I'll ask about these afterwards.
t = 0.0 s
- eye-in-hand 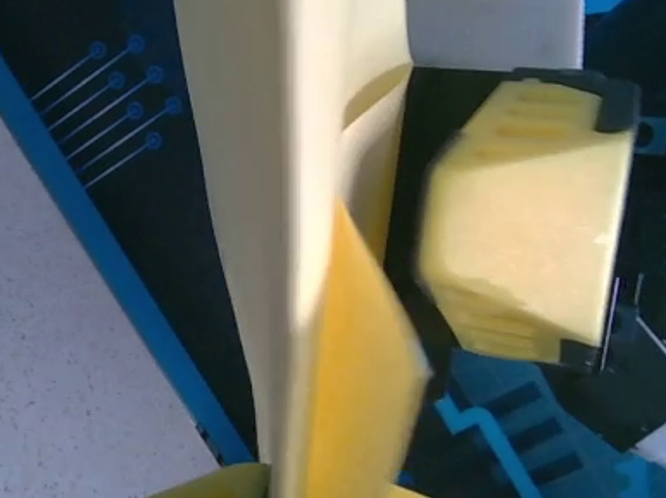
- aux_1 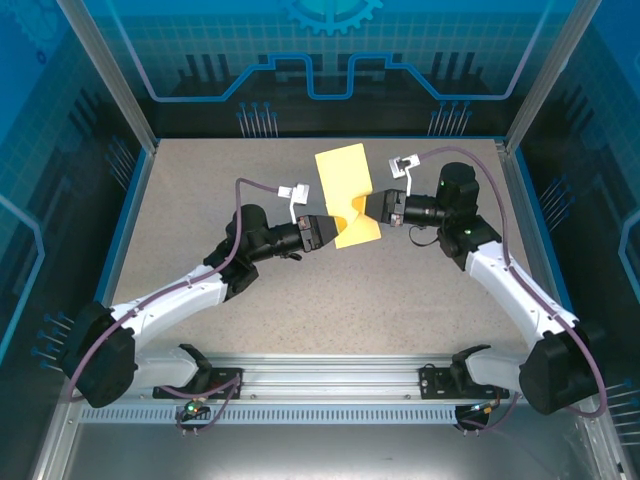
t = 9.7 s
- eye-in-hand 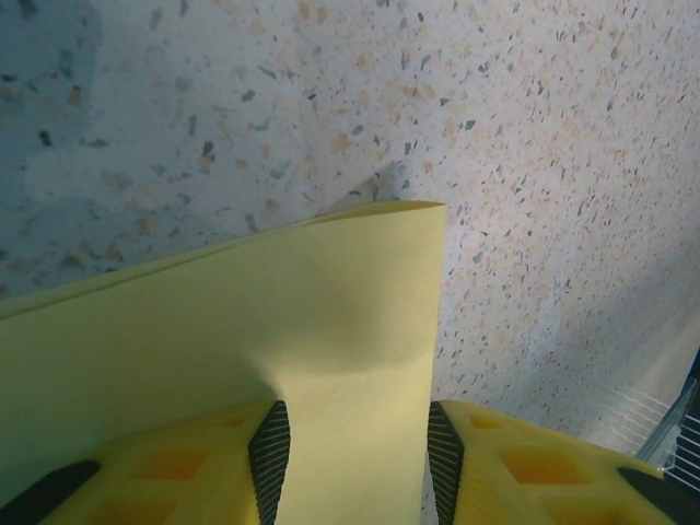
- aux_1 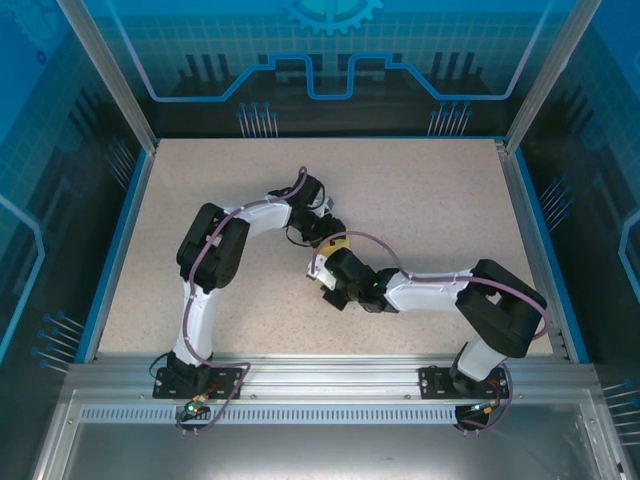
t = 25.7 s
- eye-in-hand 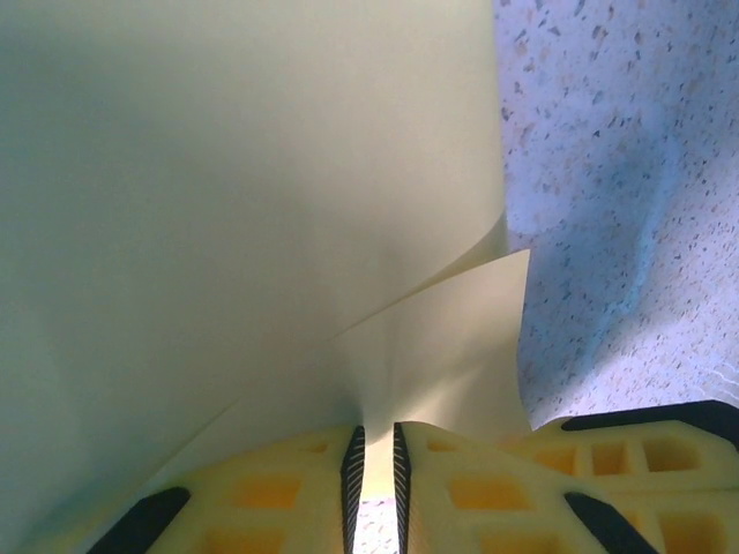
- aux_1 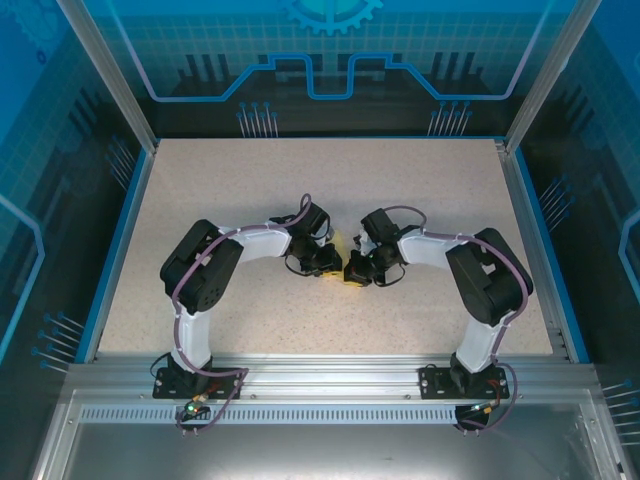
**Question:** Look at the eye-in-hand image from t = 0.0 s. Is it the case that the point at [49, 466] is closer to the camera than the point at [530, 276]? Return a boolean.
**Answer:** false

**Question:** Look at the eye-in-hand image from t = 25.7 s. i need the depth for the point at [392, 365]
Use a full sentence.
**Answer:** The point at [392, 365] lies at roughly 89 mm from the camera.

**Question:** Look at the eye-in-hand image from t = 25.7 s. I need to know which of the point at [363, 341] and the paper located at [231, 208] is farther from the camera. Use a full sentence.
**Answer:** Comparing how far the point at [363, 341] and the paper located at [231, 208] are from the camera, the farther is the point at [363, 341].

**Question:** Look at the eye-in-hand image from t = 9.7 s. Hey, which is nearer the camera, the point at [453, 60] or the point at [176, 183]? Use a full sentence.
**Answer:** Of the point at [453, 60] and the point at [176, 183], the camera is closer to the point at [176, 183].

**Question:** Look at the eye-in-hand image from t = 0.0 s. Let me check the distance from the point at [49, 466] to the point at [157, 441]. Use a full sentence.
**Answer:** The point at [49, 466] and the point at [157, 441] are 138 mm apart.

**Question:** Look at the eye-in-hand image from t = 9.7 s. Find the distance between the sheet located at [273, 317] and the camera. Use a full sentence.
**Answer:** The sheet located at [273, 317] appears at a camera distance of 82 mm.

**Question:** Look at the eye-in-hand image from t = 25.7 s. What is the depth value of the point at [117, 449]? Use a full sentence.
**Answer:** Seen from the camera, the point at [117, 449] lies at a depth of 63 mm.

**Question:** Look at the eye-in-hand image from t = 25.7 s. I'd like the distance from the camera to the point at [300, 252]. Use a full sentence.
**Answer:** Relative to the camera, the point at [300, 252] sits at a depth of 67 mm.

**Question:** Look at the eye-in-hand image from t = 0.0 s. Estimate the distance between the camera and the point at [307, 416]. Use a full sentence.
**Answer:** Along the camera's viewing axis, the point at [307, 416] is 63 mm out.

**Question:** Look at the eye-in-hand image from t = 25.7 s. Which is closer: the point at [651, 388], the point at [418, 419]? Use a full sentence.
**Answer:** Out of the point at [651, 388] and the point at [418, 419], closest to the camera is the point at [418, 419].

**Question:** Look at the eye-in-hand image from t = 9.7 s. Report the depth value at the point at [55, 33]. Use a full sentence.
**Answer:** The scene depth at the point at [55, 33] is 50 mm.

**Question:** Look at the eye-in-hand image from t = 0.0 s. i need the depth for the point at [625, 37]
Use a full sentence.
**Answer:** The photo places the point at [625, 37] at a depth of 225 mm.

